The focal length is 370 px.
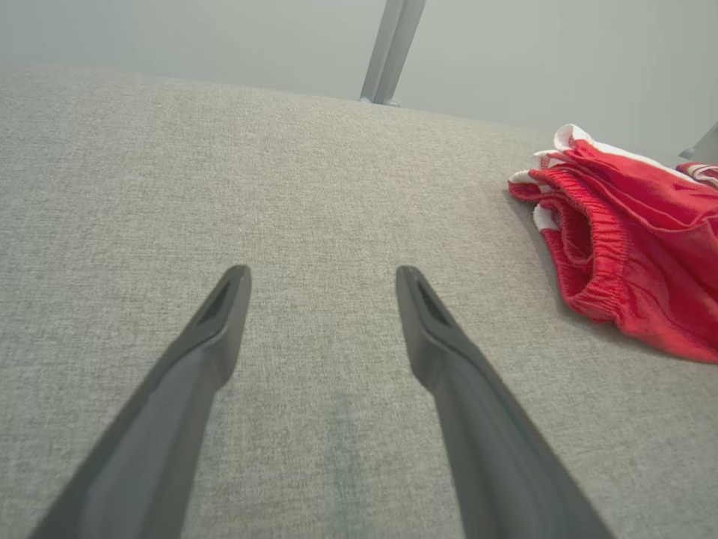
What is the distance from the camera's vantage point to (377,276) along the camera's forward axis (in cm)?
18.4

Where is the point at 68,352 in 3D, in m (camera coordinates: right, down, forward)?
(-0.103, 0.030, 0.117)

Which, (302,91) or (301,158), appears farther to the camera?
(302,91)

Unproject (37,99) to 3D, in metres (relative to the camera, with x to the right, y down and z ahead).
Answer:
(-0.210, -0.111, 0.205)

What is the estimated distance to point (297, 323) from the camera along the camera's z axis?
153 millimetres

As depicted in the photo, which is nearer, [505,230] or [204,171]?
[204,171]

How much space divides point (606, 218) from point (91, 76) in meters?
0.356

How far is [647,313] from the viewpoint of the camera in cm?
20.4

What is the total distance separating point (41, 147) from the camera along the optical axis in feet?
0.579

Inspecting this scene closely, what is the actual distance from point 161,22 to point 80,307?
21.25 inches

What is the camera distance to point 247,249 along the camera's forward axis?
0.170 metres

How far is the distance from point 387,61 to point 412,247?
557mm

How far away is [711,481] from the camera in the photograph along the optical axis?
0.169 meters

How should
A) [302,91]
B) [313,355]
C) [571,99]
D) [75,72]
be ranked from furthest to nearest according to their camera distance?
1. [571,99]
2. [302,91]
3. [75,72]
4. [313,355]

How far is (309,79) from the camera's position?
0.614 meters

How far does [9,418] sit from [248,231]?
11.7 cm

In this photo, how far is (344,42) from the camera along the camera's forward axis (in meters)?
0.586
